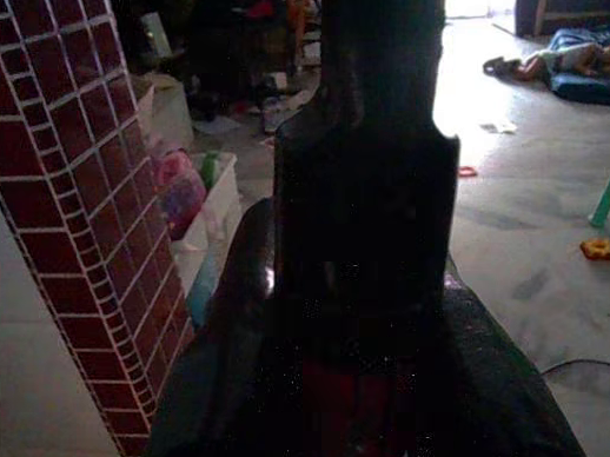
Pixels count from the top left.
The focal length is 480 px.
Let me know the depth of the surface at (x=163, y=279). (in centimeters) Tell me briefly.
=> From where the picture was taken, the surface at (x=163, y=279) is about 60.5 cm away.
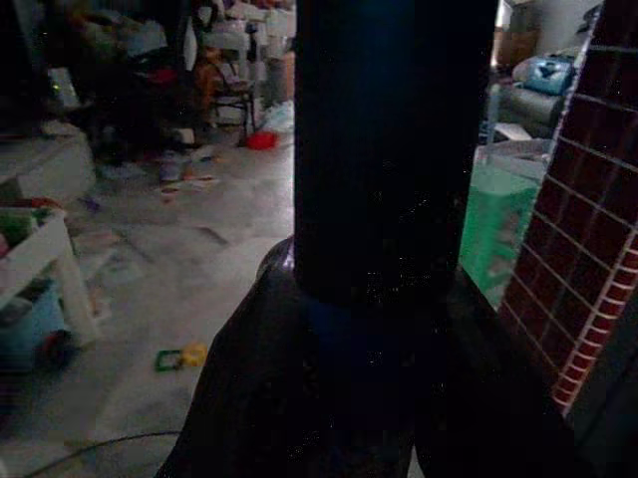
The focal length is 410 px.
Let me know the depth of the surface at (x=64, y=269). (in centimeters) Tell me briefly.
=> From where the picture was taken, the surface at (x=64, y=269) is about 106.2 cm away.
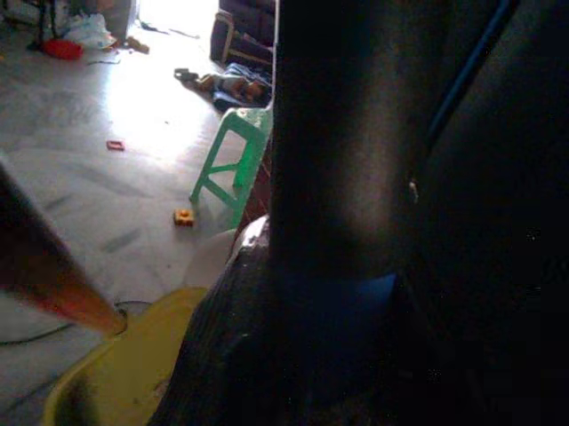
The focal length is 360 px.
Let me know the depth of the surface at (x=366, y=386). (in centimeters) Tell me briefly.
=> From where the picture was taken, the surface at (x=366, y=386) is about 6.5 cm away.
